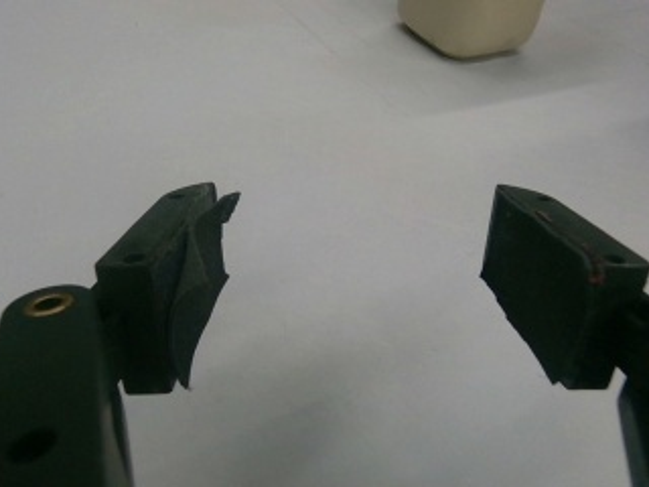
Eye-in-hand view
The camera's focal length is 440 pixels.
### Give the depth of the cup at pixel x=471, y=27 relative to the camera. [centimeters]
27.7

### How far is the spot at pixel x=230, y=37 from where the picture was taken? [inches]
11.6

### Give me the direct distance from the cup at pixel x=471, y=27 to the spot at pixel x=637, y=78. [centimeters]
14.1

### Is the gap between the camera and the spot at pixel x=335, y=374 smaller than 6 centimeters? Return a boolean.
false

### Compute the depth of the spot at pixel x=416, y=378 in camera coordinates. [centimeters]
14.2

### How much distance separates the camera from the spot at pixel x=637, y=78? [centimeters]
31.4

